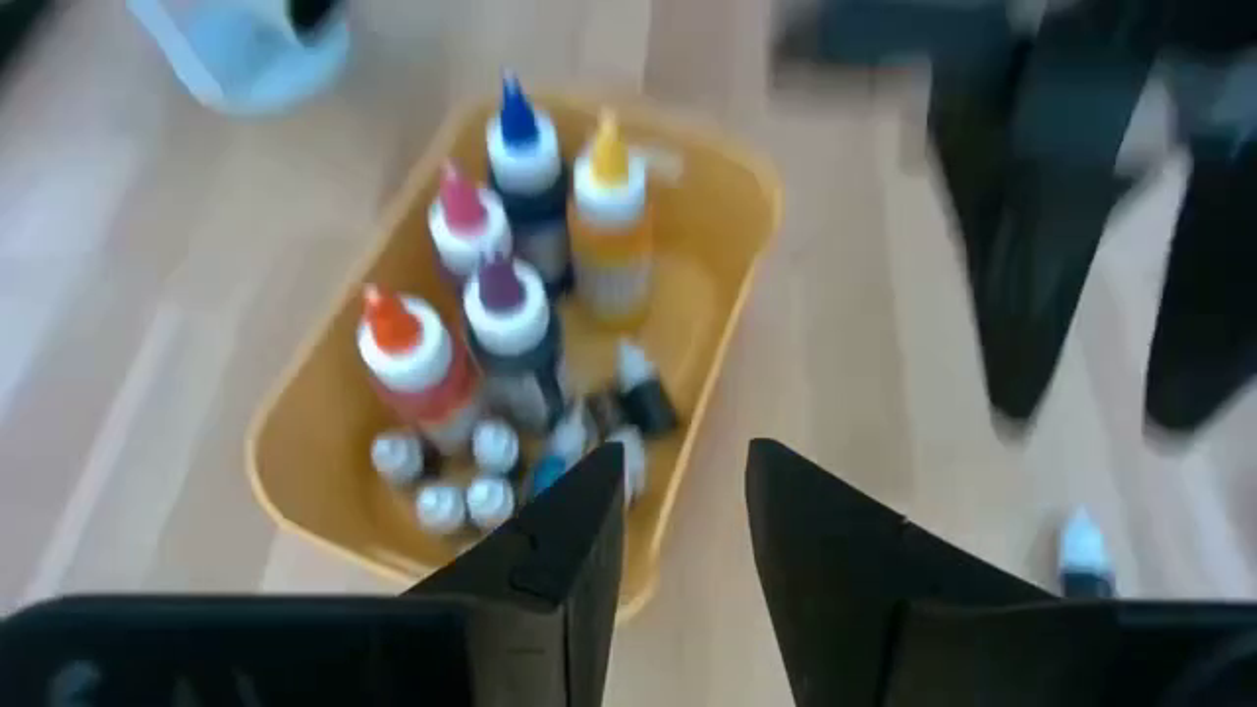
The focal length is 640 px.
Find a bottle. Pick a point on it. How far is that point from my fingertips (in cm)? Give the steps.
Where the fingertips would meet: at (693, 470), depth ≈ 11.0 cm
Bottle: at (417, 360), depth ≈ 20.3 cm
Ahead = object depth − fingertip depth = 20.3 − 11.0 = 9.3 cm
Right of the fingertips ≈ -7.9 cm
Down from the fingertips ≈ -1.9 cm
Distance = √(ahead² + right² + down²) = √(9.3² + (-7.9)² + (-1.9)²) = 12.3 cm
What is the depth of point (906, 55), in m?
0.119
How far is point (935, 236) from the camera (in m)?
0.348
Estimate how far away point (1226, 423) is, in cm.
30.4
